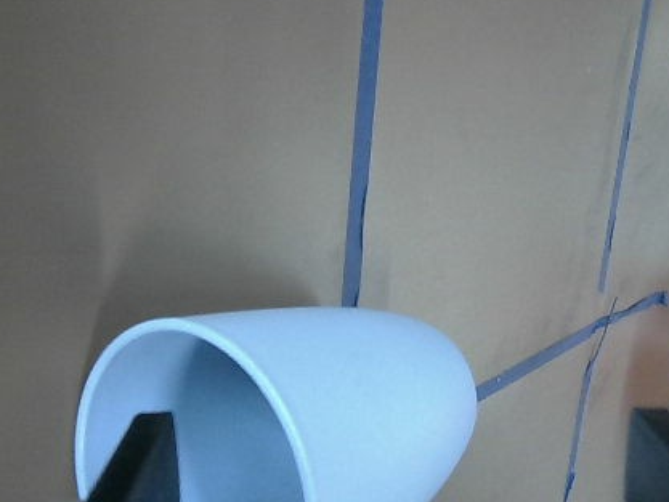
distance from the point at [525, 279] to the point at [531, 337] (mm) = 40
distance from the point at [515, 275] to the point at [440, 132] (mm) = 108
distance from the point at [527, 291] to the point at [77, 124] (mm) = 264
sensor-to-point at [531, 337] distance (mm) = 403
